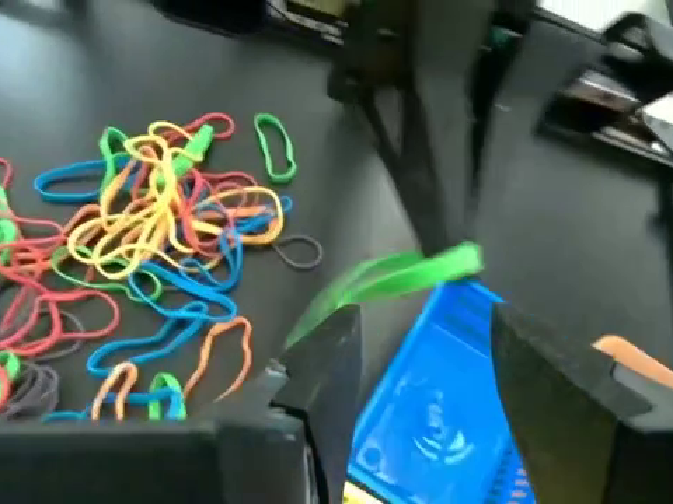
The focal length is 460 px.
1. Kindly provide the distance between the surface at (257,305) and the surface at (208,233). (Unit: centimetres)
about 7.0 cm
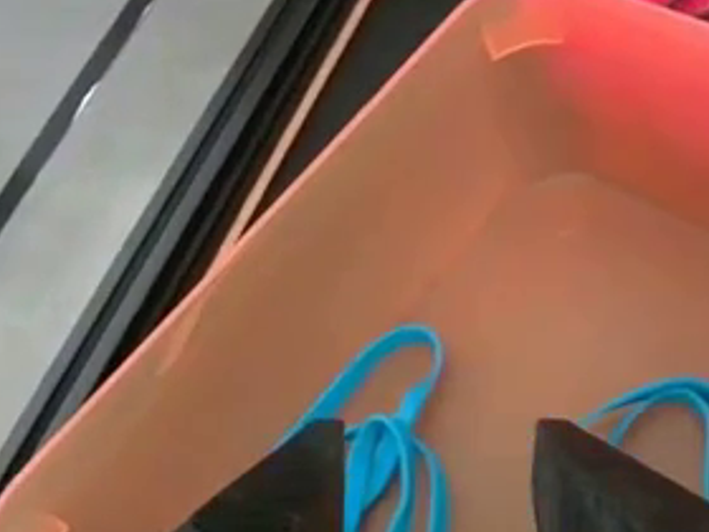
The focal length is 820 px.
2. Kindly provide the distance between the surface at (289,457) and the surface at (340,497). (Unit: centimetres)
about 0.9 cm
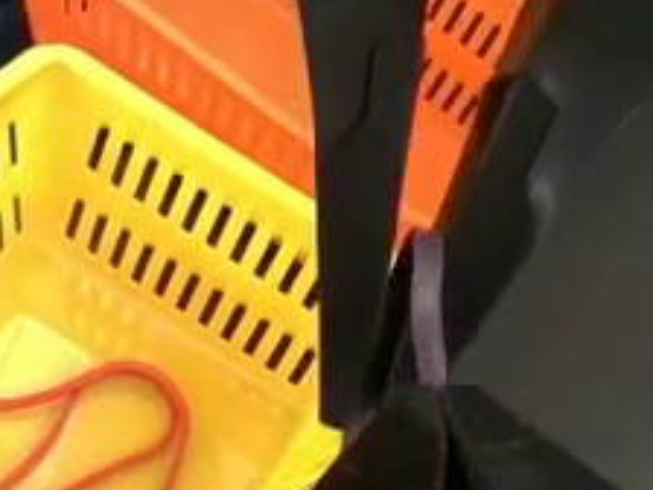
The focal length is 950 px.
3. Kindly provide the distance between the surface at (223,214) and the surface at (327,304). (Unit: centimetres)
about 10.8 cm
